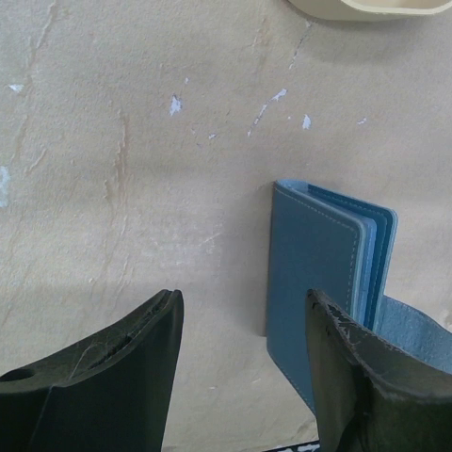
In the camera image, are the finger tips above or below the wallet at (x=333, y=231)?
Below.
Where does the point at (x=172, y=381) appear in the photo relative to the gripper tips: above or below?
Below.
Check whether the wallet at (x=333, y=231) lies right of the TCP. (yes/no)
Yes.
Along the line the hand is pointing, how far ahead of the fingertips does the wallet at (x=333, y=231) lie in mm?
44 mm.
